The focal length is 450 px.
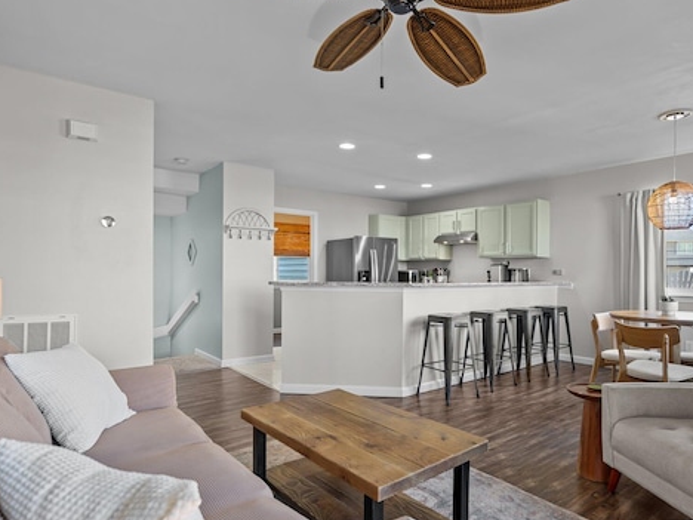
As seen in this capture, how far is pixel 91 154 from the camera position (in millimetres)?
3584

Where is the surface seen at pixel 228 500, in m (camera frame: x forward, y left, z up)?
(1.46, 0.37, -0.77)

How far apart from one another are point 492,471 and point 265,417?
1394 millimetres

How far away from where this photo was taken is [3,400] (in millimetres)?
1511

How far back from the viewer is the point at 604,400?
2.22 metres

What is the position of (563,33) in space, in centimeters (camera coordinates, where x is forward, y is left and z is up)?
(244, -123, 128)

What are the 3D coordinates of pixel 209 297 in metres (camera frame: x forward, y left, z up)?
(6.10, 1.77, -0.50)

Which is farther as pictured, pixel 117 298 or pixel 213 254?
pixel 213 254

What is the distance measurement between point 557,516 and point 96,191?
3706 mm

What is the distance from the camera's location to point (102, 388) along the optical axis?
214cm

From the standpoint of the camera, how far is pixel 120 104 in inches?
145

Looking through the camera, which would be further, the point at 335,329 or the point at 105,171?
the point at 335,329

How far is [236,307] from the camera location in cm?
582

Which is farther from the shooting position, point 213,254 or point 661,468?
point 213,254

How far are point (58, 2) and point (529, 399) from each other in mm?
4379

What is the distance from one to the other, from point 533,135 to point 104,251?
3911 millimetres

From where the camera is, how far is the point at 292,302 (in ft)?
15.0

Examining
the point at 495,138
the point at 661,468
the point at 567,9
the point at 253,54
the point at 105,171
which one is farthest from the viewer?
the point at 495,138

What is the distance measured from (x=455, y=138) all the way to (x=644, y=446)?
3.31 m

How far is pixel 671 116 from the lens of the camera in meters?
3.55

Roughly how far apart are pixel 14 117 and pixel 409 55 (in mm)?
2713

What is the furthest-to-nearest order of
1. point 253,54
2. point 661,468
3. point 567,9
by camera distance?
1. point 253,54
2. point 567,9
3. point 661,468

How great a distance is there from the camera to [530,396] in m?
4.10
